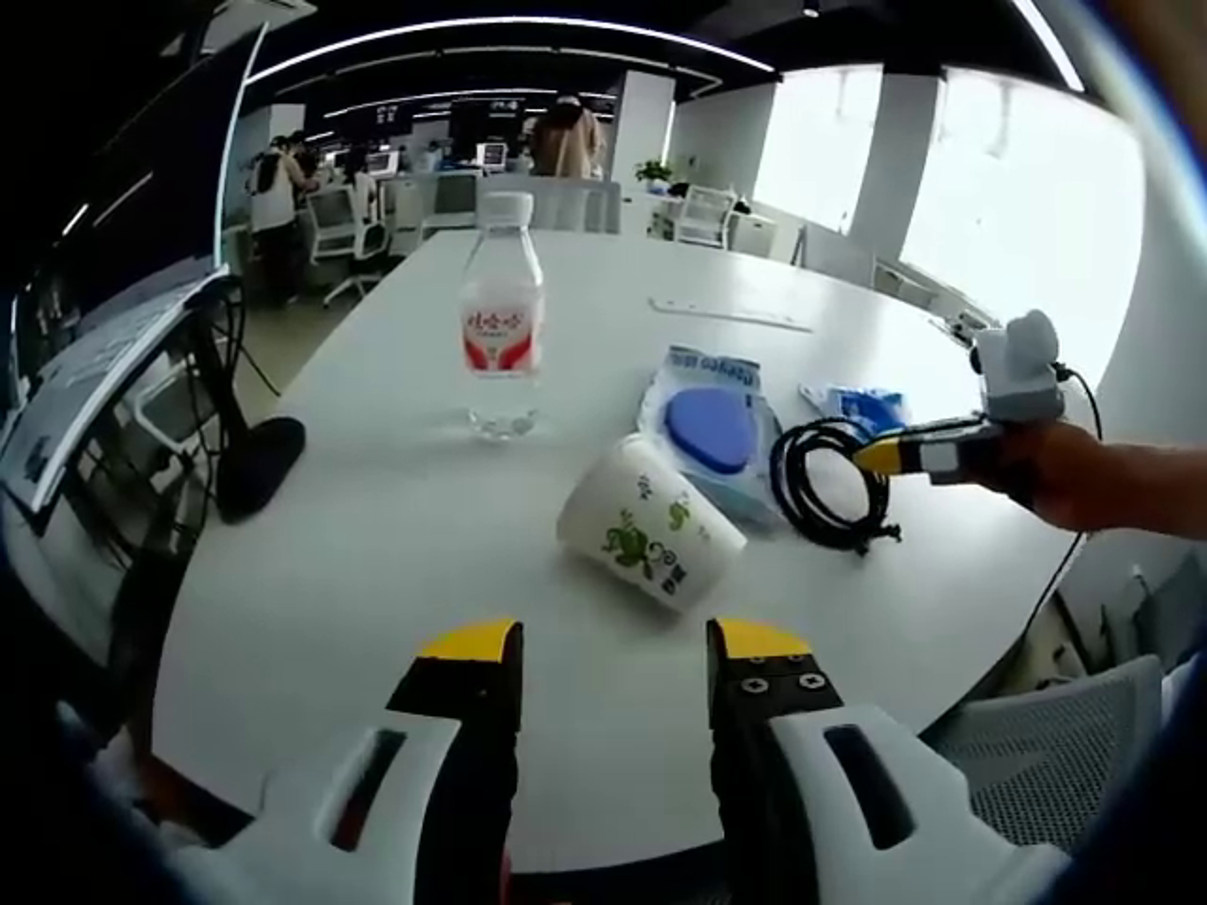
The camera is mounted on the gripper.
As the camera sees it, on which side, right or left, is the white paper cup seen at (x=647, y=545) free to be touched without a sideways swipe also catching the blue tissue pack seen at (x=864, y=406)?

left

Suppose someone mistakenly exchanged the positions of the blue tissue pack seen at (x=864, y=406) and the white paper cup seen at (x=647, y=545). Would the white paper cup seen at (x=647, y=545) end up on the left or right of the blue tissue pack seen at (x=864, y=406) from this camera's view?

right

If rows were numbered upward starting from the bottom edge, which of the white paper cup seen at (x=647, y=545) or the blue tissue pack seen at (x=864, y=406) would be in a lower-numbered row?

the white paper cup

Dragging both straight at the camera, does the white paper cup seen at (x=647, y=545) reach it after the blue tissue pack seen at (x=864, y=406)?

no

